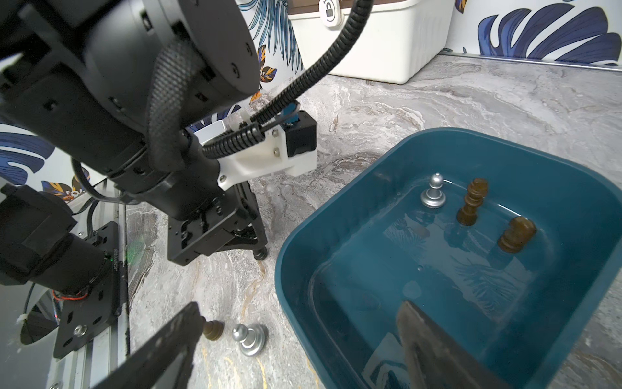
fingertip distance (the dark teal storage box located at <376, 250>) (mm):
163
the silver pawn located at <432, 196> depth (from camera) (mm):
246
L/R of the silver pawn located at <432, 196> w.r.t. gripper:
right
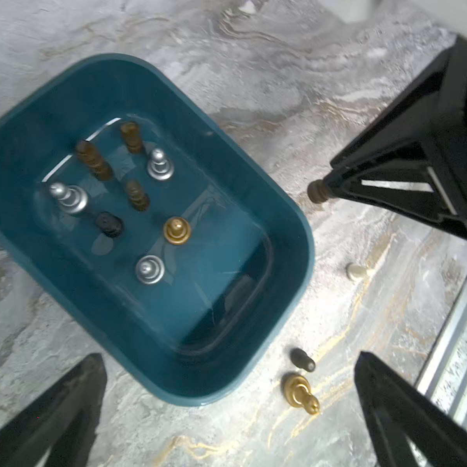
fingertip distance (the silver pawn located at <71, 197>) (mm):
204
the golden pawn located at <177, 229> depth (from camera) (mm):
234
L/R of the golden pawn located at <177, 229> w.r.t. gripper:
left
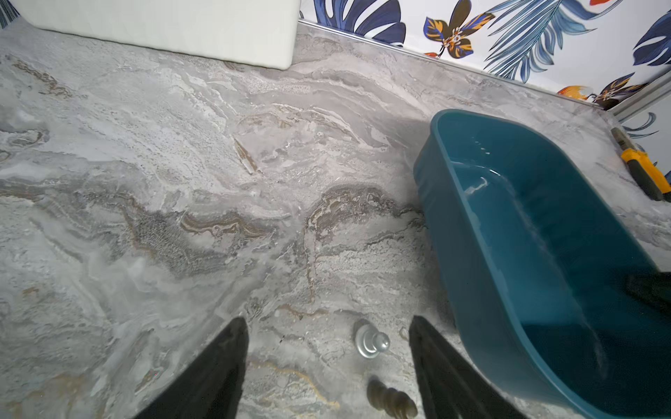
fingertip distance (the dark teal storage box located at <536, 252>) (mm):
290
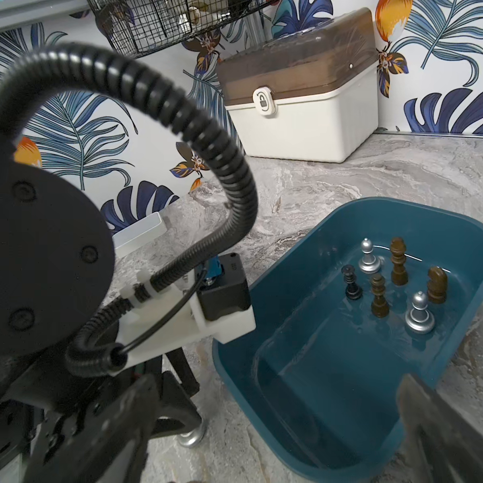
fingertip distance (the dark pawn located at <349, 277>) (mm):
202
